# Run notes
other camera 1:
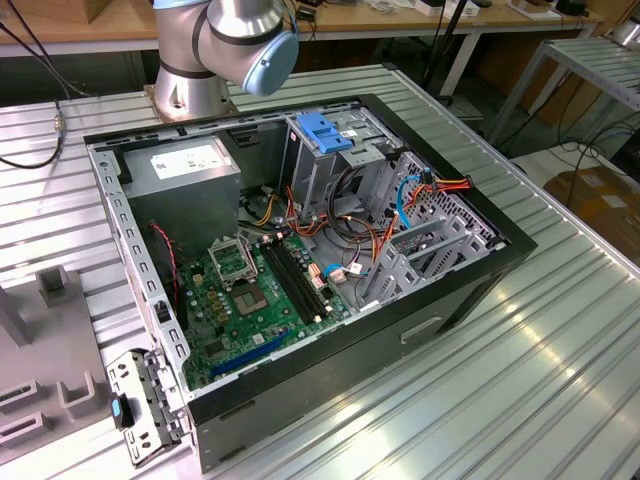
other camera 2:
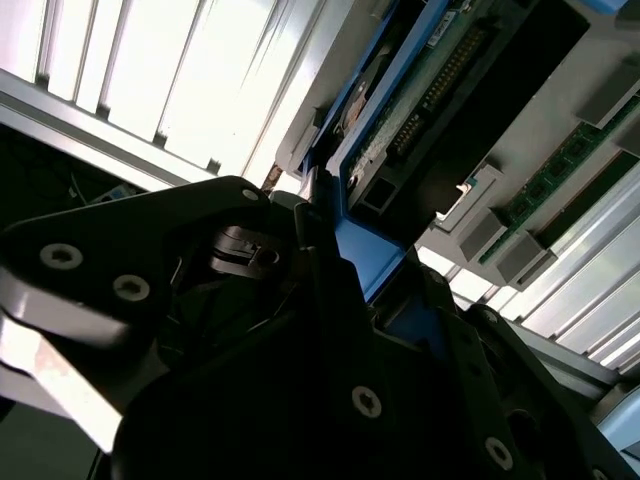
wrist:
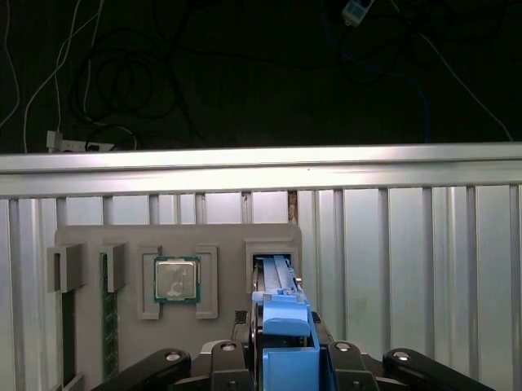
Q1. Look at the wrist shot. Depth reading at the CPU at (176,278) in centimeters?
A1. 25.7cm.

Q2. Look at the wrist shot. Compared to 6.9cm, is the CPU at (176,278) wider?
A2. No.

